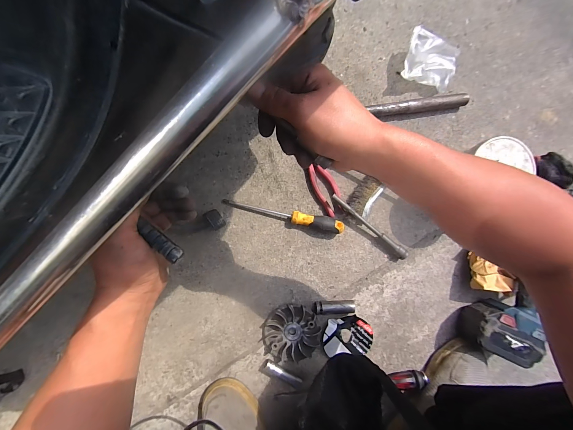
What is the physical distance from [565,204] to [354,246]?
1.139 ft

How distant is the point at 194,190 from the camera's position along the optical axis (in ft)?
1.75

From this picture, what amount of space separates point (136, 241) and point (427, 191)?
0.27 meters

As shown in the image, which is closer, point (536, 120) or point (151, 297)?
point (151, 297)

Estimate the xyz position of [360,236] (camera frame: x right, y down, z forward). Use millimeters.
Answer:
(154, 46, 558)

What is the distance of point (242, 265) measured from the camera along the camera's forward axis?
0.53 m

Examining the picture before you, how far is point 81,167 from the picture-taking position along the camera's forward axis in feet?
0.38

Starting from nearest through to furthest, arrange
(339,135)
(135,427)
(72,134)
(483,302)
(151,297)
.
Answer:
(72,134) < (339,135) < (151,297) < (135,427) < (483,302)

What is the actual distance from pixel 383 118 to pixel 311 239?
304 mm

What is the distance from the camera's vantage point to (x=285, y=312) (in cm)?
52.5

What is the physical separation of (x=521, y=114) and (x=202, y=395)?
89.6 centimetres

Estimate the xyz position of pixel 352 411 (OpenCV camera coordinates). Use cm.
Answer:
(9.0, 26.8, 36.5)

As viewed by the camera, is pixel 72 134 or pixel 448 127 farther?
pixel 448 127

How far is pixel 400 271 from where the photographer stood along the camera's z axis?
0.56 metres

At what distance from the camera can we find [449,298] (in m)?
0.56

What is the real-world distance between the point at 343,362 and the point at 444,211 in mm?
260

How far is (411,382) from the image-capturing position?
51.4 centimetres

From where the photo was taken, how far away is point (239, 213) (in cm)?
54.4

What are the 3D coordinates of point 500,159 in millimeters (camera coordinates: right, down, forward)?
(360, -94, 450)

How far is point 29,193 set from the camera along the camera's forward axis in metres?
0.11

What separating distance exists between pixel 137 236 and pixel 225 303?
333 millimetres

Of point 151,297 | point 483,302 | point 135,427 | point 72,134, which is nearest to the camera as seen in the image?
point 72,134
